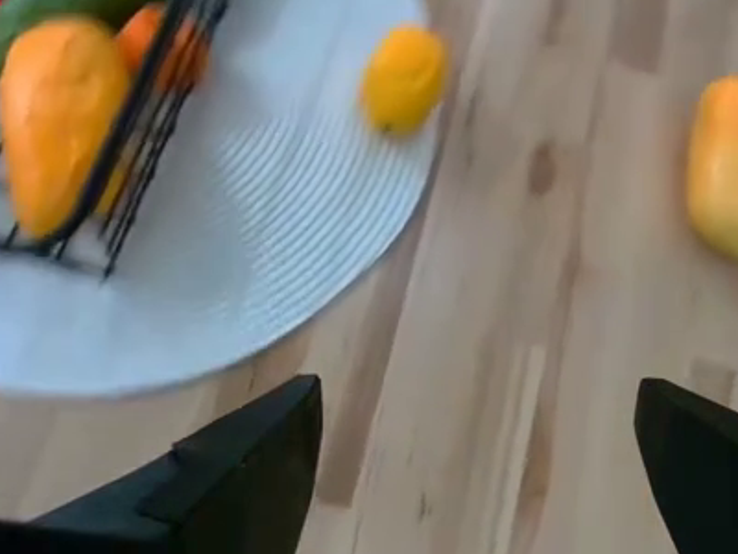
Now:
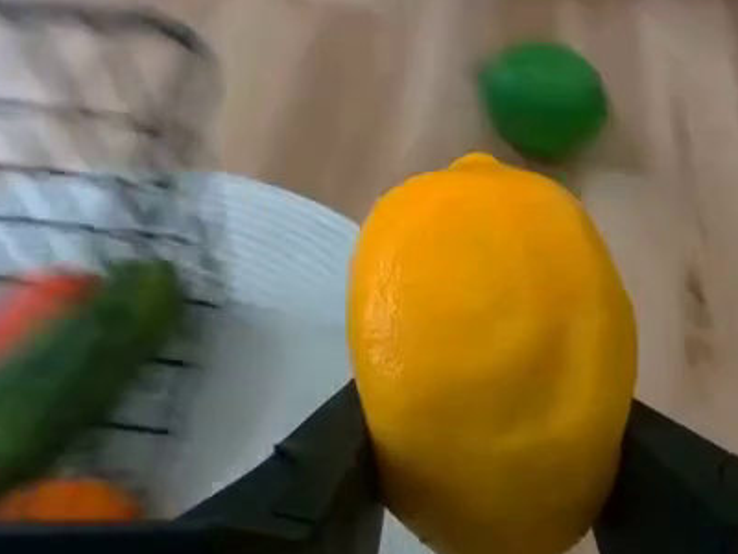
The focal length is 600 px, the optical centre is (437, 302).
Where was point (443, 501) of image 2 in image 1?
moved
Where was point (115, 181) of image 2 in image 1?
out of view
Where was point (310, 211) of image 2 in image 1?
out of view
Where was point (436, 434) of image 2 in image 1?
moved
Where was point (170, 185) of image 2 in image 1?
out of view
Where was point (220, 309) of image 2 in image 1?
out of view
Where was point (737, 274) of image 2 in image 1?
out of view
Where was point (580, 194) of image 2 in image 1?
out of view
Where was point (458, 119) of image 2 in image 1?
out of view
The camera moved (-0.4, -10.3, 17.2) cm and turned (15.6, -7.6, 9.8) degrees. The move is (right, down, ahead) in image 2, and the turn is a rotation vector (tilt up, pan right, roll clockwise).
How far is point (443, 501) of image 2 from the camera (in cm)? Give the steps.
Same point in image 1: it moved, so can't triangulate
Depth by eye ≈ 8.2 cm
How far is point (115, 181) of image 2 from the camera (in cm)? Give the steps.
Same point in image 1: out of view, so can't triangulate
Depth by eye ≈ 29.4 cm
